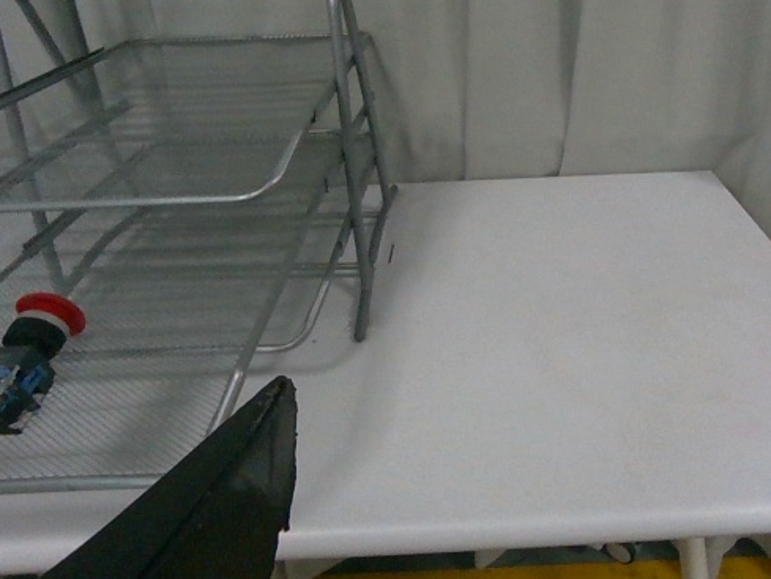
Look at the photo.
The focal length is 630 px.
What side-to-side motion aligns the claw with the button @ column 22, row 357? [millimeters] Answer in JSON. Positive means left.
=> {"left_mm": 296}
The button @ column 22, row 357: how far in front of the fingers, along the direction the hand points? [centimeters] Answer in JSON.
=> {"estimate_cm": 22.5}
